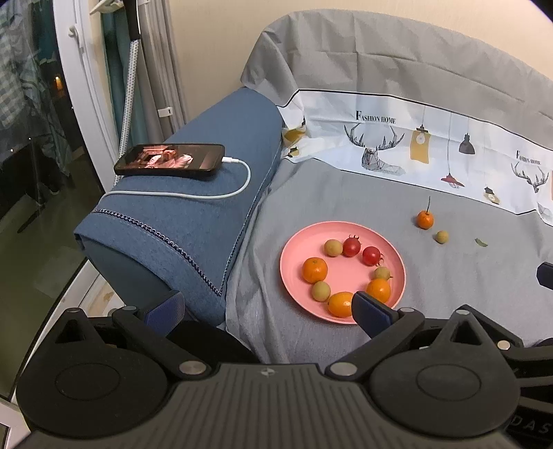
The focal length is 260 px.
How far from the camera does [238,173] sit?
1.277 ft

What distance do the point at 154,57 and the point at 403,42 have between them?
75.6 centimetres

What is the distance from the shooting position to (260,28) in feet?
2.367

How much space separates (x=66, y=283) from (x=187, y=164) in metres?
0.903

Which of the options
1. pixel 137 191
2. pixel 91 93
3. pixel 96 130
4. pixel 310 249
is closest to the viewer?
pixel 137 191

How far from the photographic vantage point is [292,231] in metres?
0.458

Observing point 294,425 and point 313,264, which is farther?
point 313,264

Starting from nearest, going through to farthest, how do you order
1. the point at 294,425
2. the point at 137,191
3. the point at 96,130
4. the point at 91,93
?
the point at 294,425, the point at 137,191, the point at 91,93, the point at 96,130

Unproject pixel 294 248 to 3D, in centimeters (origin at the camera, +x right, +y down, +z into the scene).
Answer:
(4.0, 2.9, 42.2)

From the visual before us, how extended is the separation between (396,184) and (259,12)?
0.766 metres

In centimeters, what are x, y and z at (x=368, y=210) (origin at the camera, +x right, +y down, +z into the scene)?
(21.0, -4.3, 51.6)

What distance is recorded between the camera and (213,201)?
0.331 m

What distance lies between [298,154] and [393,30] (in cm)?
50.3

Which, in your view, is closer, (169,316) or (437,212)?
(169,316)

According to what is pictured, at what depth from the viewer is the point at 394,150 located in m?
0.671

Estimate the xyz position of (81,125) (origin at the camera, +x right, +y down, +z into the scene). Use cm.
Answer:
(-75.7, -42.5, 76.4)

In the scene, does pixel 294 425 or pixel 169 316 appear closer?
pixel 294 425

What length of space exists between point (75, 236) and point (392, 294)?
1.477 ft

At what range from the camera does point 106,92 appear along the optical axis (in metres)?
0.749

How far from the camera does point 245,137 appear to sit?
18.63 inches

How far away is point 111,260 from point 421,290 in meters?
0.451

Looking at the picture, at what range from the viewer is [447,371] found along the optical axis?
4.9 centimetres

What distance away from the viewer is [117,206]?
28.0 centimetres
